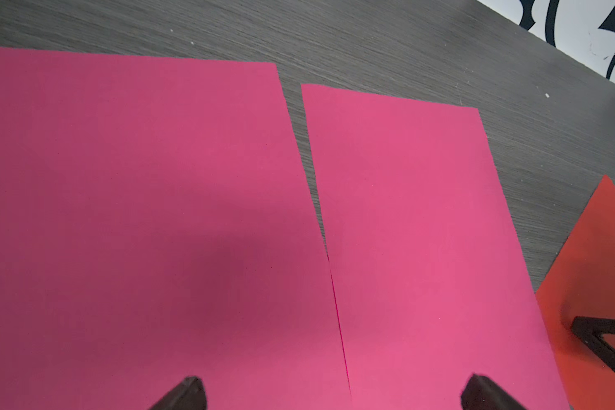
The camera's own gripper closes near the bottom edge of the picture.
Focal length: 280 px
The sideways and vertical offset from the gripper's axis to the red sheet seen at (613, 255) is 359 mm to the right and 88 mm down.
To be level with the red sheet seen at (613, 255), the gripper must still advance 238 mm.
